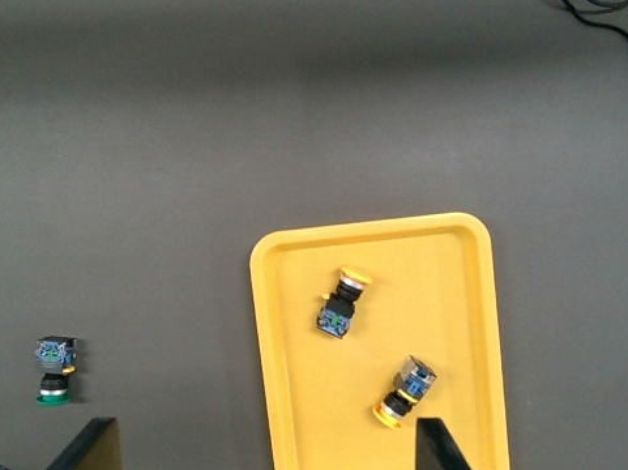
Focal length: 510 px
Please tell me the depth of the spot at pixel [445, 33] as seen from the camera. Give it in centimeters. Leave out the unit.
58.1
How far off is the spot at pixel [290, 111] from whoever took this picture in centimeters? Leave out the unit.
58.6
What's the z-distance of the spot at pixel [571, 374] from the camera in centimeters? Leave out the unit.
58.4
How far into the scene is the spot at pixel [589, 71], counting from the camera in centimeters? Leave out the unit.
57.8
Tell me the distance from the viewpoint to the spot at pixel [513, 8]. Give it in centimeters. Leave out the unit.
57.9
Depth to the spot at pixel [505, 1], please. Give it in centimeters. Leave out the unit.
57.9
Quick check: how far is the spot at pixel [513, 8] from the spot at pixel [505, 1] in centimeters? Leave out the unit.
1.1
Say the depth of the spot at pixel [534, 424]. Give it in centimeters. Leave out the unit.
58.6
